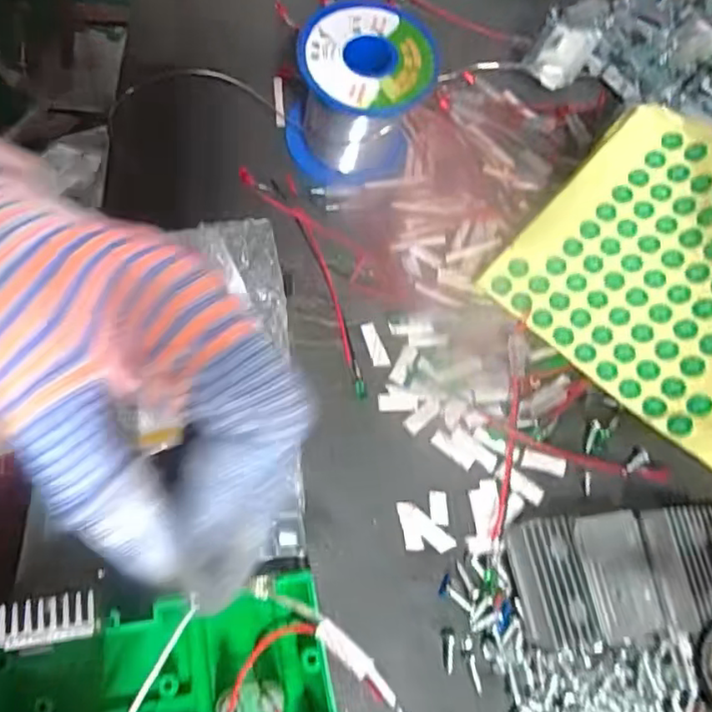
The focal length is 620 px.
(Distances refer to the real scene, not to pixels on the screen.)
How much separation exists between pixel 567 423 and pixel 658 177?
128mm

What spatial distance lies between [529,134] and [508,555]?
0.22 m

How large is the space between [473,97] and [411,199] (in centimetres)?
7.8

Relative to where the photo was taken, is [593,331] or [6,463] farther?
[6,463]

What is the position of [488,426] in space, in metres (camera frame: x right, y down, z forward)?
(0.058, 0.030, 0.296)

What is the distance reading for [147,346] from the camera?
14.1 cm

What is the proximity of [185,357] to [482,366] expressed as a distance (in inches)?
7.40

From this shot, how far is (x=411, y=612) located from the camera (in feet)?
0.88

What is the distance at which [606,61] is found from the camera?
1.216ft

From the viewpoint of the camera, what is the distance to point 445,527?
280mm

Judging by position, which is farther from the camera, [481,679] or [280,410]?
[481,679]

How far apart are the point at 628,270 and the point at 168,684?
0.27 m

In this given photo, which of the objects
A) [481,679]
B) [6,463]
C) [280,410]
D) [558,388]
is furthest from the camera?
[6,463]

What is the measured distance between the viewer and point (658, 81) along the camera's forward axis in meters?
0.36

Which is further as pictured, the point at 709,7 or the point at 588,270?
the point at 709,7

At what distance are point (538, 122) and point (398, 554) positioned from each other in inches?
9.74

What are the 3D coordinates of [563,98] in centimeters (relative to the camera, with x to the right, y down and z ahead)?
(11.9, -15.2, 37.2)

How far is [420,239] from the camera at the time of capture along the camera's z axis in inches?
12.75

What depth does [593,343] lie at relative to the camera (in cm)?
30.9

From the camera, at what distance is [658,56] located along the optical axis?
36.5 centimetres

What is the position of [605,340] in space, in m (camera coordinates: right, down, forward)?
(0.114, -0.009, 0.310)

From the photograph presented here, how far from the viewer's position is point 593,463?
30.2 centimetres

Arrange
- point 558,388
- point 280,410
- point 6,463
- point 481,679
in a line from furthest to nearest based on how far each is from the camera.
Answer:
point 6,463
point 558,388
point 481,679
point 280,410
